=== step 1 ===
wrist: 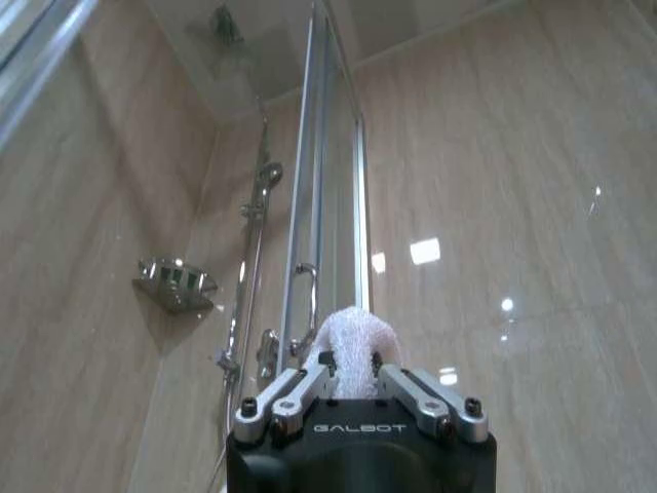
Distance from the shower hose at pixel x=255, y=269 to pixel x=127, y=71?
76.1 cm
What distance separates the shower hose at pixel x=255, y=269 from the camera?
121.8 cm
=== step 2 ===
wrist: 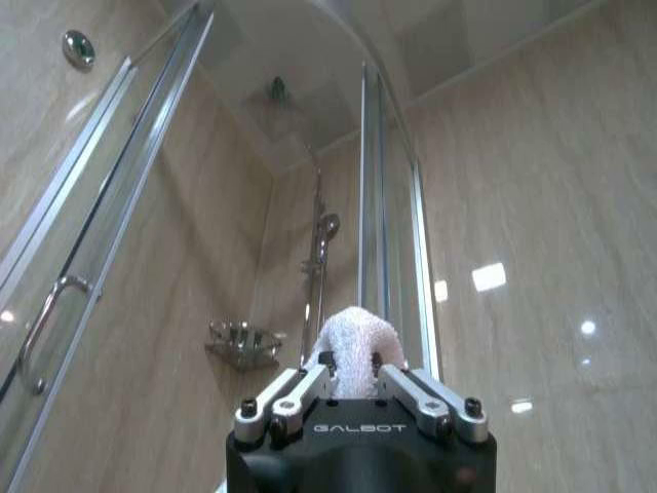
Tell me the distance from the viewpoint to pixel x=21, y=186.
81.5 cm
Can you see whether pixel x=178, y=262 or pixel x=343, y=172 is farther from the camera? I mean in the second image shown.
Pixel x=343, y=172
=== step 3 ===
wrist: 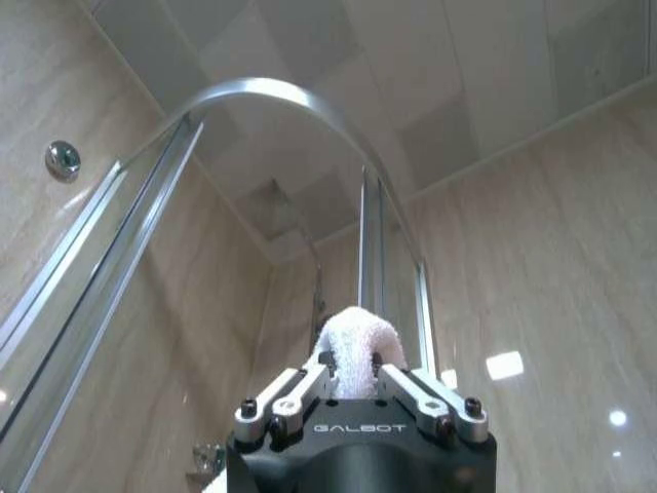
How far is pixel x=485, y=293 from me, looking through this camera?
105.4 cm
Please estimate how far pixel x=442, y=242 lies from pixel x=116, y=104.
125.7 cm
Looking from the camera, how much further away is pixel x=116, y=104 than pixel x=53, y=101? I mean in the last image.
17.9 cm
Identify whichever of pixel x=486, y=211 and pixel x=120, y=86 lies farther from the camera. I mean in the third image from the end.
Pixel x=120, y=86
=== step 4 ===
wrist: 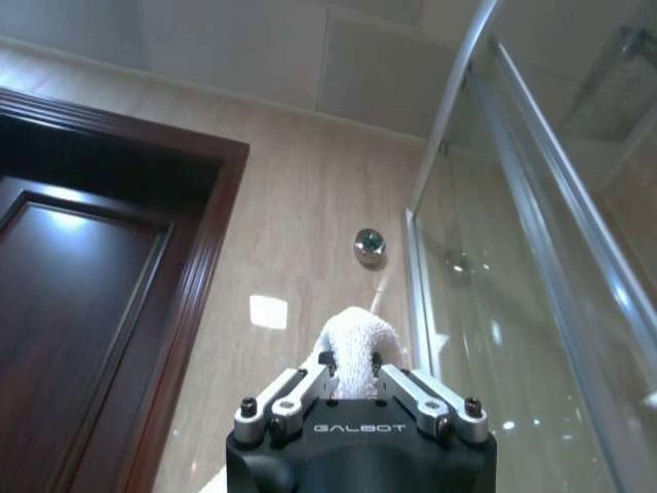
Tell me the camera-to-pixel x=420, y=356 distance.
70.2 cm
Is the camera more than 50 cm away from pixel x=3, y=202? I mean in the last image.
Yes
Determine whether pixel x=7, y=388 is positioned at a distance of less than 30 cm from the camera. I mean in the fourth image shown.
No
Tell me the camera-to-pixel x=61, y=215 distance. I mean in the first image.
94.8 cm
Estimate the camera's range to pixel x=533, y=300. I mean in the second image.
89.8 cm
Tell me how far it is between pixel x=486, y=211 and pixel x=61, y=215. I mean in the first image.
125.5 cm
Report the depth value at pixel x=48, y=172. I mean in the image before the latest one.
94.5 cm
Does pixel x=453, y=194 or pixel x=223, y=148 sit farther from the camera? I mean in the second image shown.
Pixel x=223, y=148
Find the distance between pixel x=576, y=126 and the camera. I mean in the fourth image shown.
80.1 cm
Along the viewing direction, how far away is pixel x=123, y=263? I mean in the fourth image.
86.4 cm
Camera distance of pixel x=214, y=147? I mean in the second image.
147.5 cm
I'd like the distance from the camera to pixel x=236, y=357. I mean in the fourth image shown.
68.1 cm
